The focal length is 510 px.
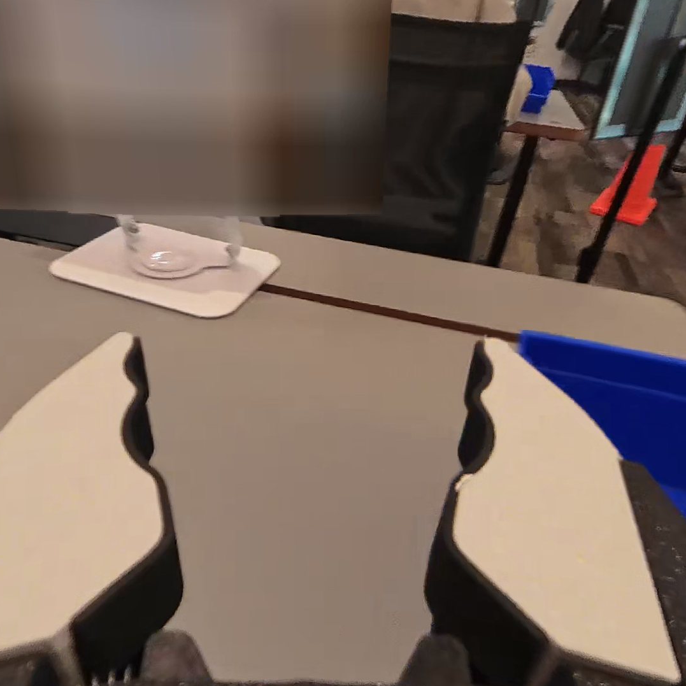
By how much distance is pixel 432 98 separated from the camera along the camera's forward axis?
112.8cm

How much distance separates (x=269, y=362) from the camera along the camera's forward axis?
46.9 cm

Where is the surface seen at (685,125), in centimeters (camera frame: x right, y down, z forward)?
(238.2, -150.8, 390.8)

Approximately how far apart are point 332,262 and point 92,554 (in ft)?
1.986

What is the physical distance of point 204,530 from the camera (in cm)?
31.5

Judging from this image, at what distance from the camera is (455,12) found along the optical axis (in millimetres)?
1172

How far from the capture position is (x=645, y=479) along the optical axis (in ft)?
0.282

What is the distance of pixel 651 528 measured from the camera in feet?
0.252

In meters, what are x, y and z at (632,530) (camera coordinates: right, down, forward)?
(0.041, 0.028, 0.076)

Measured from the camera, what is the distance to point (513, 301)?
623 millimetres

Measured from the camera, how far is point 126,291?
21.01 inches

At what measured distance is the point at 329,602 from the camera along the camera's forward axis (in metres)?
0.287

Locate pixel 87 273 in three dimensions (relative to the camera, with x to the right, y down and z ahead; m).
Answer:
(-0.288, -0.074, 0.557)
